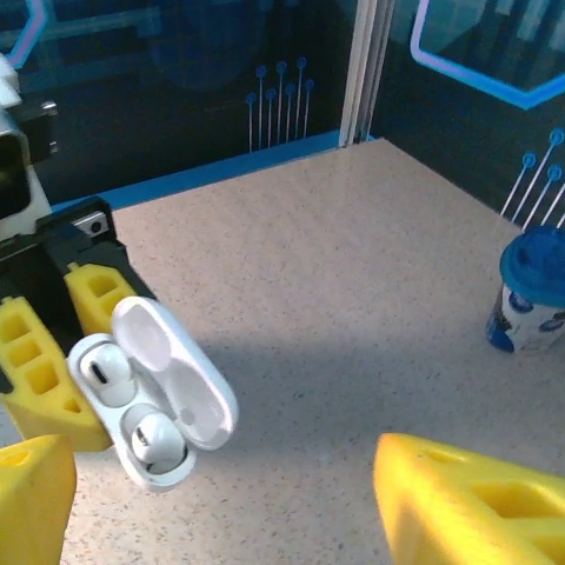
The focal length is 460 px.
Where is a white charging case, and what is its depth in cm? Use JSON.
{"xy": [180, 383], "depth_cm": 15.3}
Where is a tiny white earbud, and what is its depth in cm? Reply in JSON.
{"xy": [159, 446], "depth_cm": 14.3}
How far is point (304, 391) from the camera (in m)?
0.46
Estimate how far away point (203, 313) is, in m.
0.54
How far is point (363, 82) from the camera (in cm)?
78.6
